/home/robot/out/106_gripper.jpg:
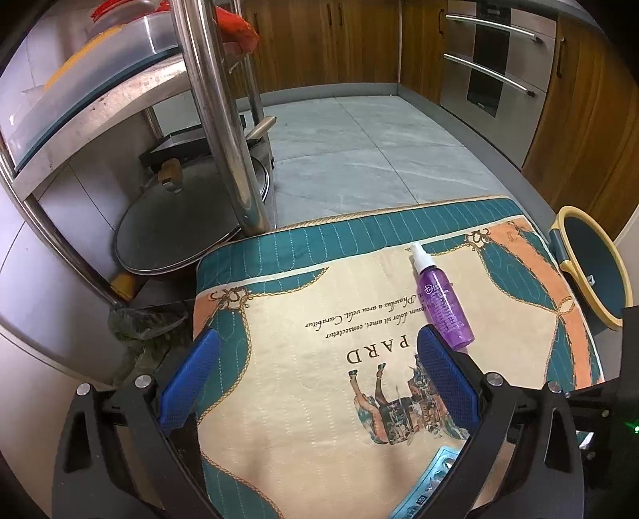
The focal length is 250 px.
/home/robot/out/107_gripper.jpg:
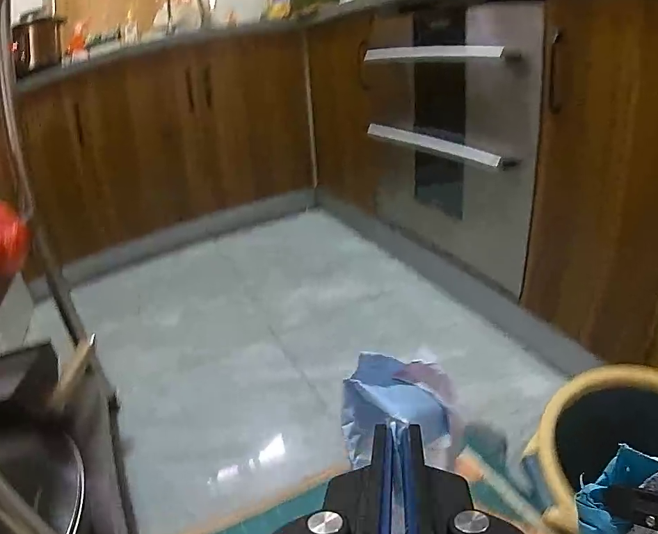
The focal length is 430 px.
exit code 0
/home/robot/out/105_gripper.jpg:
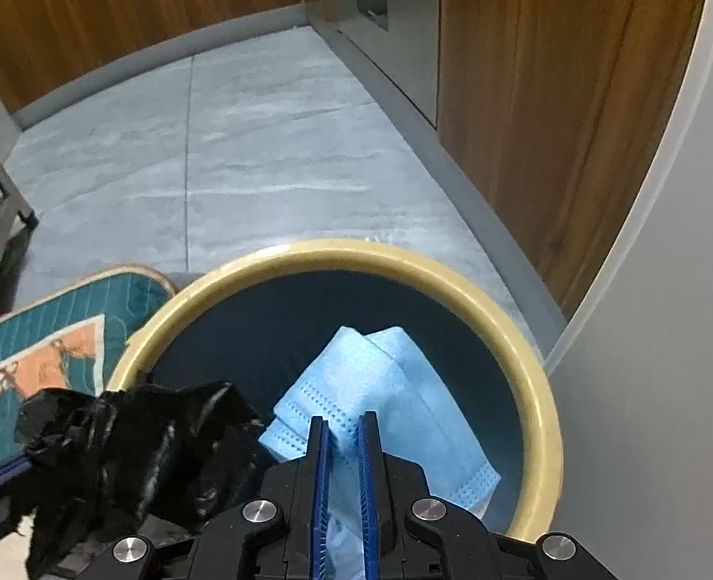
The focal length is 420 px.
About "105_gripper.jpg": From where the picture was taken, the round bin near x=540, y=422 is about 192 millimetres away.
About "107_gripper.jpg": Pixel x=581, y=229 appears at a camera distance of 640 millimetres.
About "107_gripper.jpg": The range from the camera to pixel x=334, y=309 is 1081 millimetres.
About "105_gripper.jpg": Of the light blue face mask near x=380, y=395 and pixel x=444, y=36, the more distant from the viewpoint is pixel x=444, y=36.
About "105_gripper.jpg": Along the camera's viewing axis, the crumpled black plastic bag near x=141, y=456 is 129 millimetres out.
